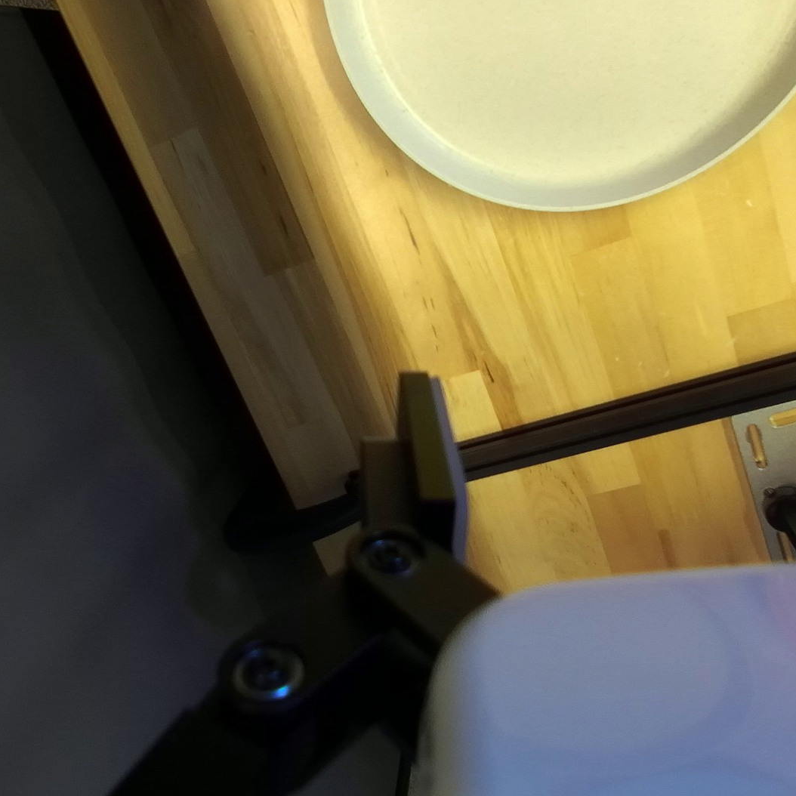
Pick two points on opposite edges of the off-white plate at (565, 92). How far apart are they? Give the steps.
True size ≈ 21.4 cm
Opposite edges: (359, 95), (790, 95)
Size in the image = 790 − 359 = 431 px
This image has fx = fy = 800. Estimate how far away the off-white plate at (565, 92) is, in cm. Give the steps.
Distance = focal length × true size / size in the image = 800 × 21.4 / 431 = 39.7 cm
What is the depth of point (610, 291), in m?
0.456
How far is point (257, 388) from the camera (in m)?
0.529
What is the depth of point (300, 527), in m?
0.556
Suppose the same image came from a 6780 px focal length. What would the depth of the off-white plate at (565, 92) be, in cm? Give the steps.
Distance = focal length × true size / size in the image = 6780 × 21.4 / 431 = 336.6 cm
